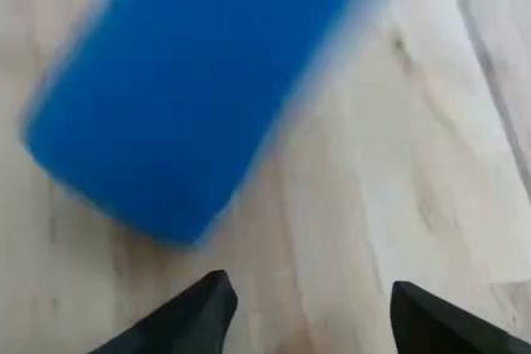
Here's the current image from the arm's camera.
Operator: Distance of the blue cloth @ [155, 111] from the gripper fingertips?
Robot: 61 millimetres.
